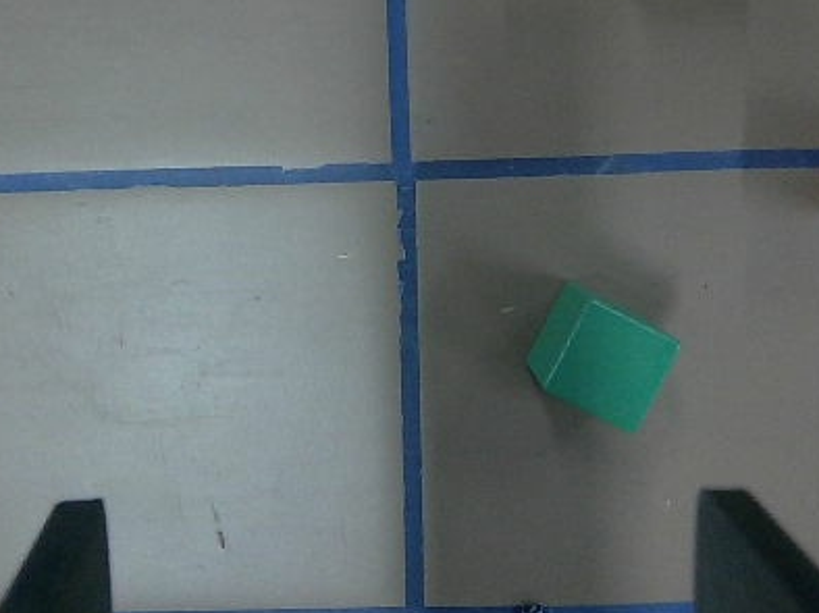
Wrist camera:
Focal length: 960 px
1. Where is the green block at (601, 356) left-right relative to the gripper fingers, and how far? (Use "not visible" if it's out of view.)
Right by 11.7 cm
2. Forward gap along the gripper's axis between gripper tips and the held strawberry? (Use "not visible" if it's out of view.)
not visible
